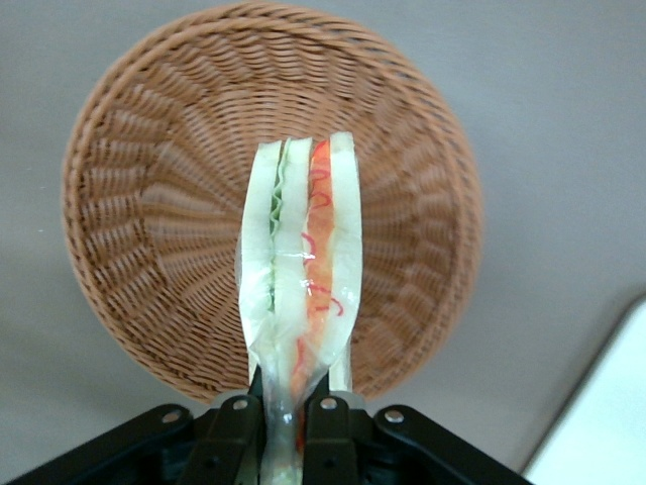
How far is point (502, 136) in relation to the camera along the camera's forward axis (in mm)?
292

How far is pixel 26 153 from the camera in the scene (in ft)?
1.053

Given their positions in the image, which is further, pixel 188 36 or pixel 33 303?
pixel 33 303

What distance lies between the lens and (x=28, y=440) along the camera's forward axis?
1.331 ft

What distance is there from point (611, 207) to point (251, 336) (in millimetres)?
304

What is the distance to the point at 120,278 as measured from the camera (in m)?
0.307

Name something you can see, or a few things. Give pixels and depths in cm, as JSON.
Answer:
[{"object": "sandwich", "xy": [302, 273], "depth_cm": 13.5}, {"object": "basket", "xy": [141, 202], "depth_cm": 31.3}]

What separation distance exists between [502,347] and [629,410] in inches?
5.07

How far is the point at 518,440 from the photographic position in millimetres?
364

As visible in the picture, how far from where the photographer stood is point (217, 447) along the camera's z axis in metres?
0.091

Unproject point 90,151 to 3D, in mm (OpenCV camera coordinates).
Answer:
(-161, -66, 266)

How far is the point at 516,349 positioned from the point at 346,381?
263 millimetres

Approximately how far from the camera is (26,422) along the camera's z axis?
15.75 inches

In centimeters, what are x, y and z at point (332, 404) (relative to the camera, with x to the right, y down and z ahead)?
(0.2, 4.6, 11.6)

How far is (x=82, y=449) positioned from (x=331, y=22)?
232 mm

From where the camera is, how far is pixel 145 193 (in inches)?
12.26

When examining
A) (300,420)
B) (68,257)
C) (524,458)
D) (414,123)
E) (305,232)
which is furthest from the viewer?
(524,458)

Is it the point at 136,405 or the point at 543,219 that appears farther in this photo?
the point at 136,405
